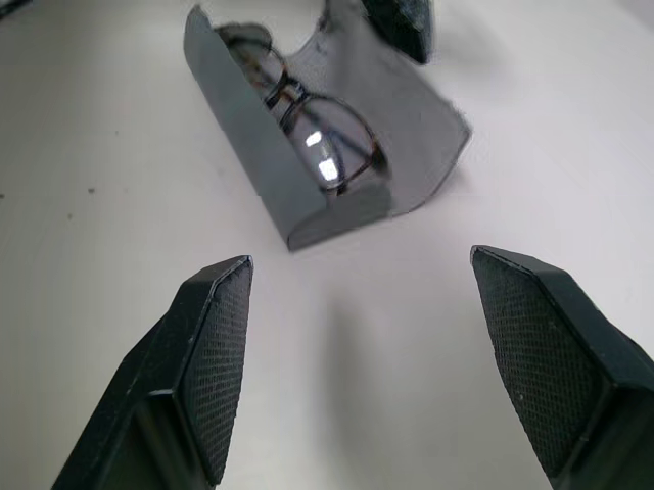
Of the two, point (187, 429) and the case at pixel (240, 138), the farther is the case at pixel (240, 138).
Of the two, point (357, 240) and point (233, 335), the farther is point (357, 240).
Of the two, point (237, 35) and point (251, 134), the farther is point (237, 35).
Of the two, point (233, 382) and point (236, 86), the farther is point (236, 86).
